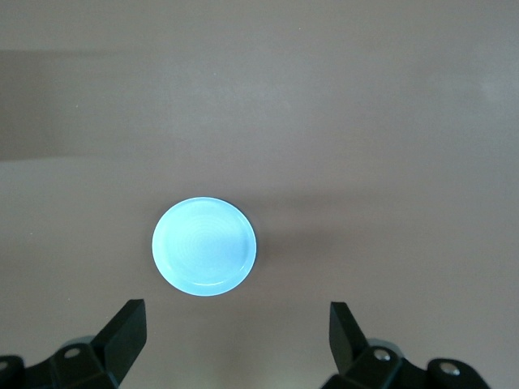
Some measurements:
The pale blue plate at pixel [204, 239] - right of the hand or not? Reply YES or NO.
NO.
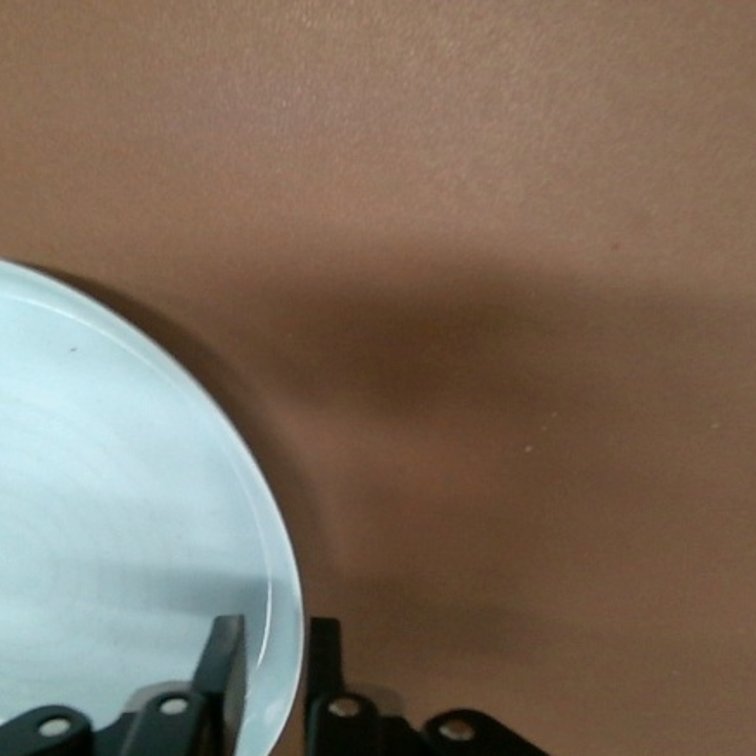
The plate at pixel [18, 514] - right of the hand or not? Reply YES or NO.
NO.
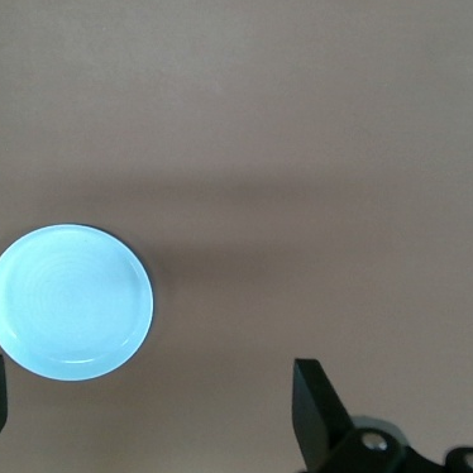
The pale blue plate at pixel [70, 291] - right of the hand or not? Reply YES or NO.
NO.
